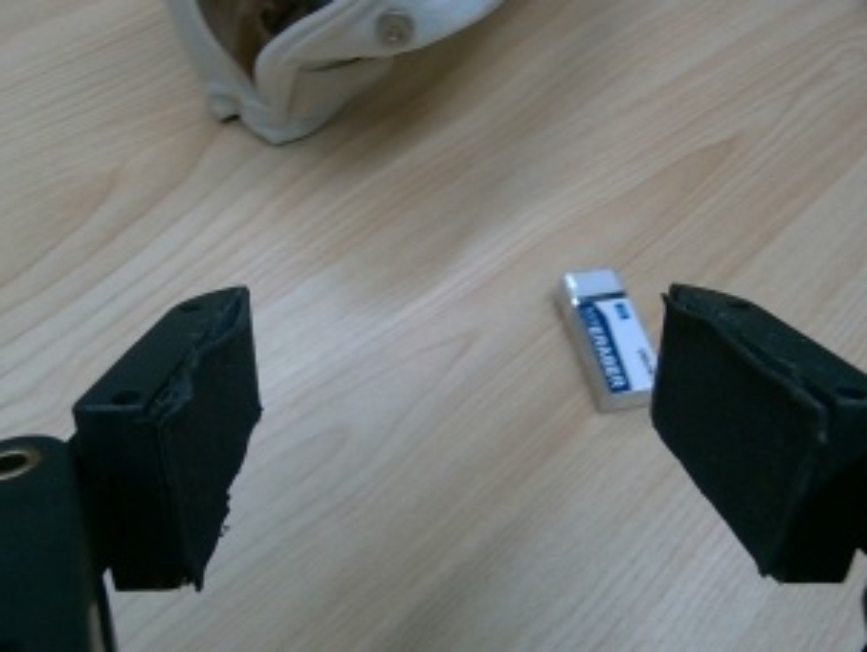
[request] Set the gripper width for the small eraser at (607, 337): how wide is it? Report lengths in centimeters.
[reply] 2cm
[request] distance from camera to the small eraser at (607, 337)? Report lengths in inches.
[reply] 7in
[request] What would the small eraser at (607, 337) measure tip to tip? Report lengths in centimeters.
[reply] 4cm
